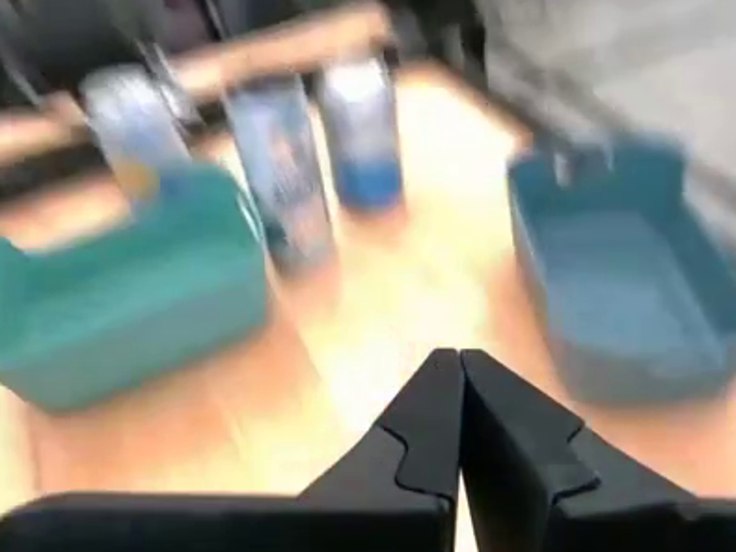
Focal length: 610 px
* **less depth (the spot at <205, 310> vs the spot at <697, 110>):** The spot at <205, 310>
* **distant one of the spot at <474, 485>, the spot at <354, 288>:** The spot at <354, 288>
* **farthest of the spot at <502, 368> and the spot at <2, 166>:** The spot at <2, 166>
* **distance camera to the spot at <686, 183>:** 45.4 centimetres
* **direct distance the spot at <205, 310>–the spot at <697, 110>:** 202.5 centimetres
